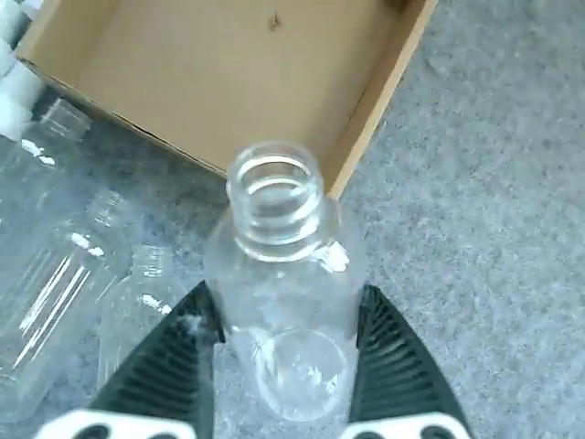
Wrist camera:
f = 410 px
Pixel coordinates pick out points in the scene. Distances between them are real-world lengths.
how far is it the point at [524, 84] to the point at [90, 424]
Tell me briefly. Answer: I'd say 28.7 cm.
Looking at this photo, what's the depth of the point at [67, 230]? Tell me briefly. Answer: The point at [67, 230] sits about 21.5 cm away.
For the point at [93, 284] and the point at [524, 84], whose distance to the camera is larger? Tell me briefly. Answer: The point at [524, 84] is the farther one.
